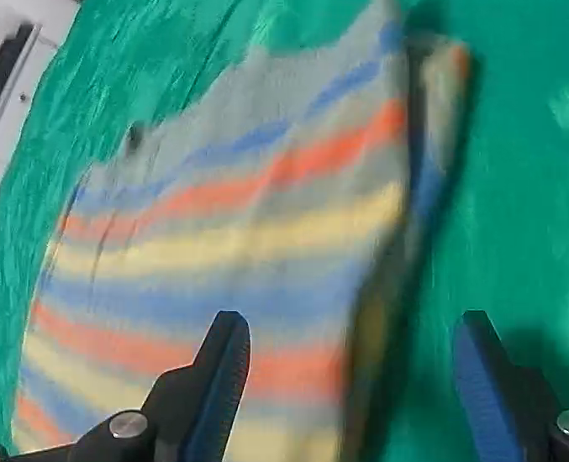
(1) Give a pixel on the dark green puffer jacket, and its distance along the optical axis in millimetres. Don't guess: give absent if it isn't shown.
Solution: absent
